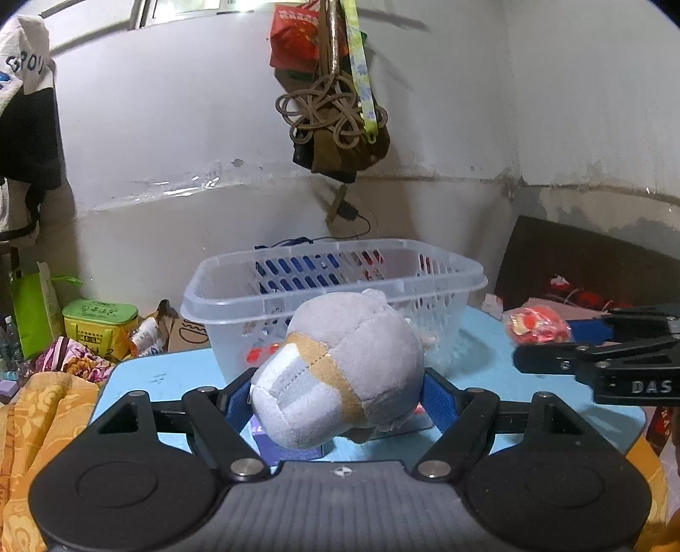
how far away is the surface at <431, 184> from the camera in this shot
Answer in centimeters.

112.8

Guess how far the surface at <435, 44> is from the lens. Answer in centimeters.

92.4

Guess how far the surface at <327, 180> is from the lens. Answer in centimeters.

102.6

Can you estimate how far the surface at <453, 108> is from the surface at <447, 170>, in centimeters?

27.3

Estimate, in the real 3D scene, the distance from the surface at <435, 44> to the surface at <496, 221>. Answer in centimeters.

82.2

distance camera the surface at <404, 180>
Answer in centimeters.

109.7

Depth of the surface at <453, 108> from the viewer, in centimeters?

104.3

